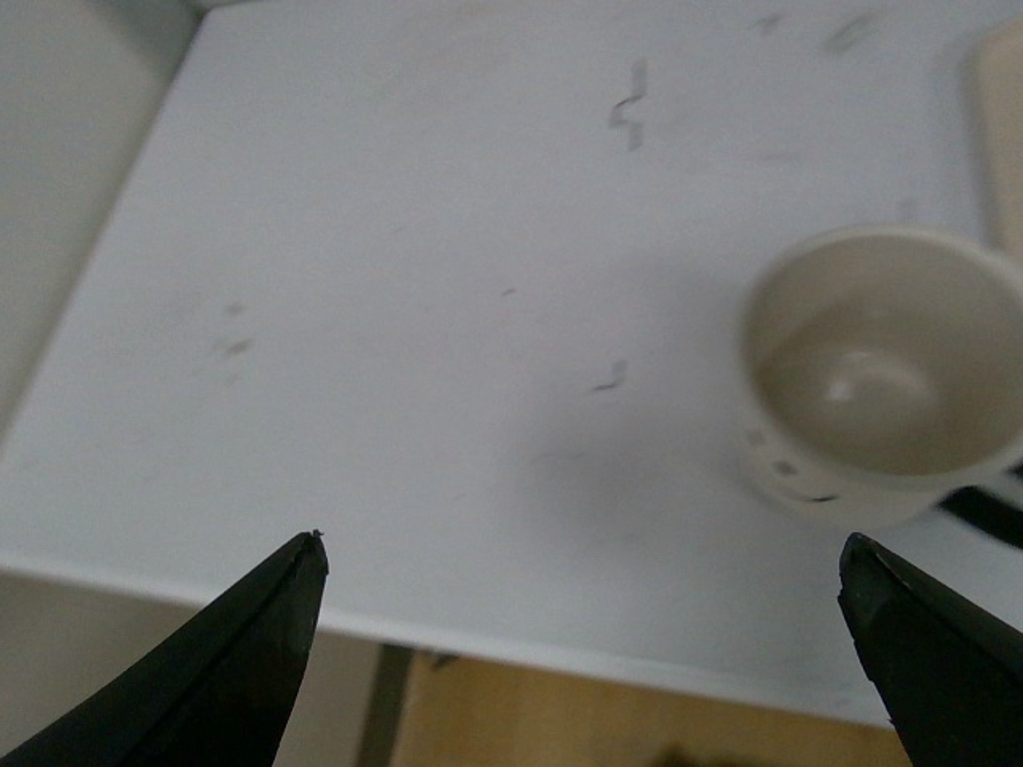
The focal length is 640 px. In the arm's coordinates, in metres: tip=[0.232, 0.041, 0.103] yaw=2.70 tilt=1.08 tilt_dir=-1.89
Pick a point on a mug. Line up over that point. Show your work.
Mug: at (878, 376)
Going straight down, the gripper lands at: (628, 677)
Offset right in the picture ~ 0.114 m
Offset up in the picture ~ 0.108 m
Picture right, in the arm's axes = (cos(yaw), sin(yaw)) = (cos(2.70), sin(2.70)) = (-0.904, 0.427)
Picture up, in the arm's axes = (-sin(yaw), cos(yaw)) = (-0.427, -0.904)
Move = offset right * picture right + offset up * picture up = 0.114 * (-0.904, 0.427) + 0.108 * (-0.427, -0.904) = (-0.149, -0.049) m
Target = tip + move = (0.232, 0.041) + (-0.149, -0.049) = (0.083, -0.008) m
Distance to move = sqrt((-0.149)**2 + (-0.049)**2) = 0.157 m
Lined up before the move (within 0.02 m)? 0.157 >= 0.02, so no
